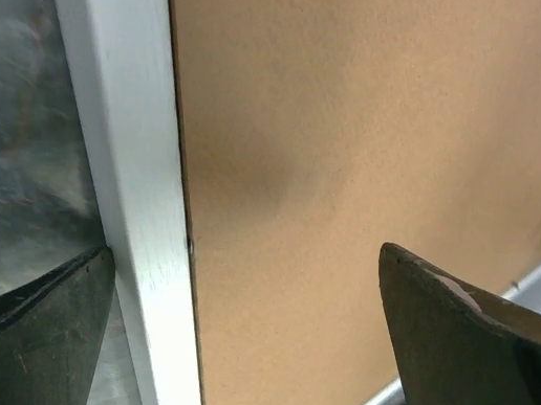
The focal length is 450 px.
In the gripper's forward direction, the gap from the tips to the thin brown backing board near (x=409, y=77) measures 0.084 m.
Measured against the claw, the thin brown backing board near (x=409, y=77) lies right.
